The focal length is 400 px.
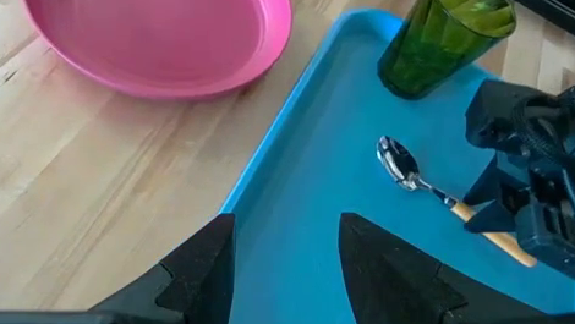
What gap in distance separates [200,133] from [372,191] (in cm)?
17.0

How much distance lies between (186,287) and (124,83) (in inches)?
11.72

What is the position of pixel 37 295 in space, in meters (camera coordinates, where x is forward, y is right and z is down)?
(0.254, -0.169, 0.090)

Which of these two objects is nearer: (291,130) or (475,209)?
(291,130)

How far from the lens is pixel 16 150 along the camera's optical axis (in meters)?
0.289

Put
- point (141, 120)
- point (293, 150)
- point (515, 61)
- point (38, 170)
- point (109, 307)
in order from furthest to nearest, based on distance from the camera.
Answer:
point (515, 61)
point (293, 150)
point (141, 120)
point (38, 170)
point (109, 307)

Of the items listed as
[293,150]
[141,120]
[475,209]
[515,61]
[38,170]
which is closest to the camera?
[38,170]

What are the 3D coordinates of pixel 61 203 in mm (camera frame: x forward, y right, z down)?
(284, -170, 31)

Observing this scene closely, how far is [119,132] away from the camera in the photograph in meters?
0.325

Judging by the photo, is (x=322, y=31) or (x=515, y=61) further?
(x=515, y=61)

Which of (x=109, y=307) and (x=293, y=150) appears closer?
(x=109, y=307)

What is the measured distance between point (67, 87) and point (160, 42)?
3.80 inches

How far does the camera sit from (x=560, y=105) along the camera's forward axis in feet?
1.017

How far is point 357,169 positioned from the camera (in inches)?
15.30

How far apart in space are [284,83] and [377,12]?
15.9 cm

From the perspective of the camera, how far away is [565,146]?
29.6cm

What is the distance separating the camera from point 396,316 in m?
0.075

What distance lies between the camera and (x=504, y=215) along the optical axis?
0.347 metres

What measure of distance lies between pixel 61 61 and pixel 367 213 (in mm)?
307

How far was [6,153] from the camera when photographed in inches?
11.28

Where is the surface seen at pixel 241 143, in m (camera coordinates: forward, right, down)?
(0.360, -0.042, -0.017)

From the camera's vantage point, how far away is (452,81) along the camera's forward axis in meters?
0.497

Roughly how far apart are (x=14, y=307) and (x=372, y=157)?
0.323 meters
